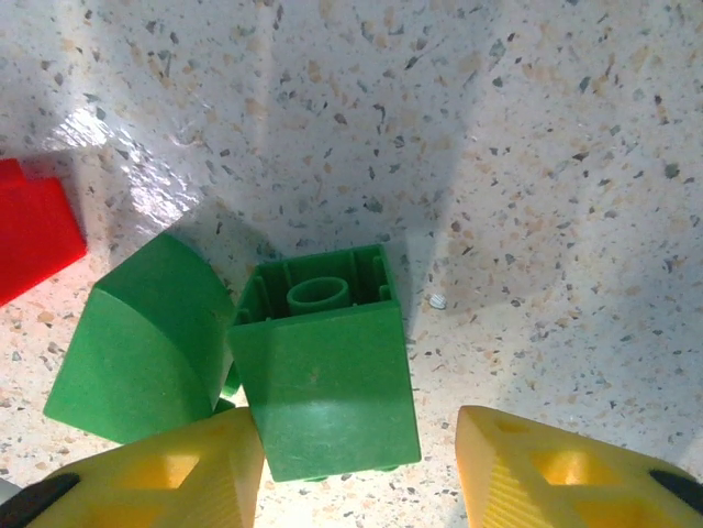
| the green lego at (319, 336) in-plane fingertip correction | 0.7 centimetres to the left / 2.8 centimetres up |
| range to the green lego at (319, 336) | 7.6 centimetres |
